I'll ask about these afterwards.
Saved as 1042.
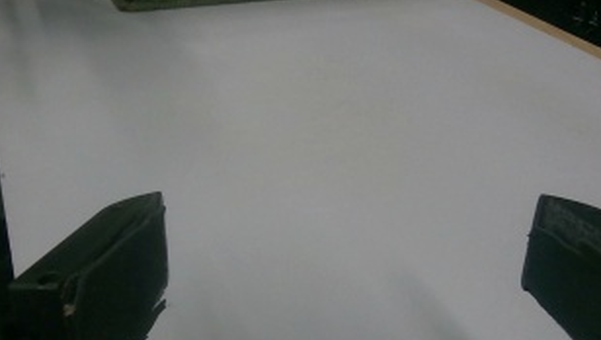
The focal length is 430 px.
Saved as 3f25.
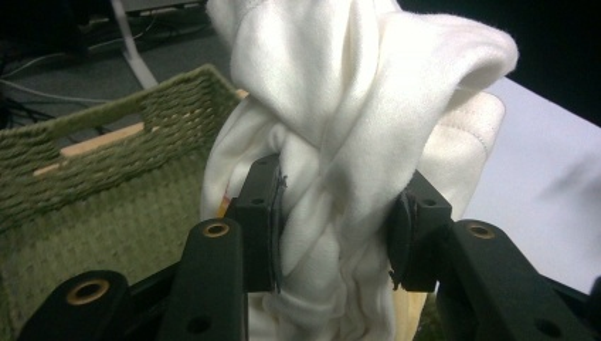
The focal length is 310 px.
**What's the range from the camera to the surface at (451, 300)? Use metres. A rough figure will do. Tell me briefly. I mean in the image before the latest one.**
It's about 0.18 m away.

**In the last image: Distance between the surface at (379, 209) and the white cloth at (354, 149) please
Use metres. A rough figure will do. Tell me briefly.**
Estimated: 0.02 m.

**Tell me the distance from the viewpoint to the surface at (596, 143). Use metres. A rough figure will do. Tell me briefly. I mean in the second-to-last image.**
0.29 m.

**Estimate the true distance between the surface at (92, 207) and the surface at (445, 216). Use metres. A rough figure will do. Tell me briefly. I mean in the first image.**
About 0.18 m, straight-line.

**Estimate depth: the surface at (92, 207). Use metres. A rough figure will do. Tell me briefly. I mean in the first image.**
0.20 m.

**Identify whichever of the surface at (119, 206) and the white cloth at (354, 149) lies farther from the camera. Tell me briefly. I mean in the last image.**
the surface at (119, 206)

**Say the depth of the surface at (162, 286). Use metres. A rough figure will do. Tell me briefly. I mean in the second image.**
That's 0.07 m.

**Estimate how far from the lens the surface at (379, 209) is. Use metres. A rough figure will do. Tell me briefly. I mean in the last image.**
About 0.09 m.

